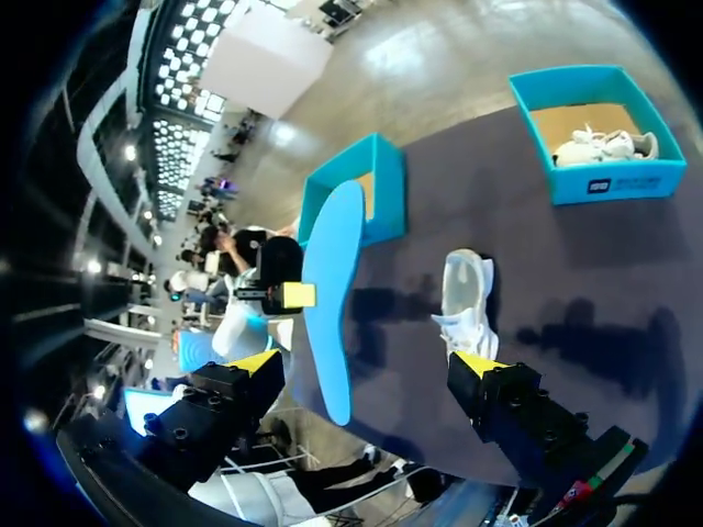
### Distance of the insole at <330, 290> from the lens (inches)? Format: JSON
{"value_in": 8.2}

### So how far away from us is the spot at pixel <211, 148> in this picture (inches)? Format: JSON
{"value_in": 208.7}

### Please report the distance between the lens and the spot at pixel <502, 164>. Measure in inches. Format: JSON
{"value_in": 18.2}

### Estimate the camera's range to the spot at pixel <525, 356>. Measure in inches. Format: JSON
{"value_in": 14.5}

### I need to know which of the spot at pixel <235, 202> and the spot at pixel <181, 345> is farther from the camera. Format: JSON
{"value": "spot at pixel <235, 202>"}

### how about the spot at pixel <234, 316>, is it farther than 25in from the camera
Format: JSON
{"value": false}

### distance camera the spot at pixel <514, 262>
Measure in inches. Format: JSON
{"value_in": 16.6}

